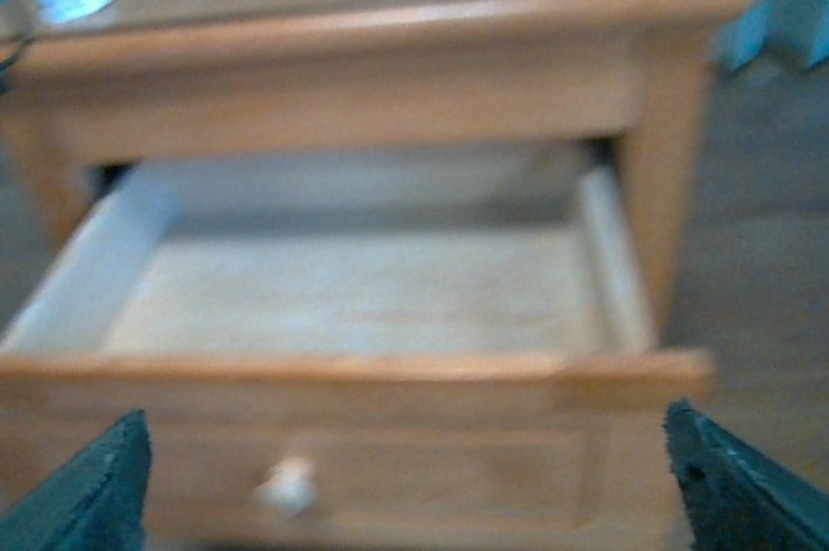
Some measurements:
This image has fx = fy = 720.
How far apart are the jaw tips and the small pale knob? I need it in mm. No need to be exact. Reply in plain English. 260 millimetres.
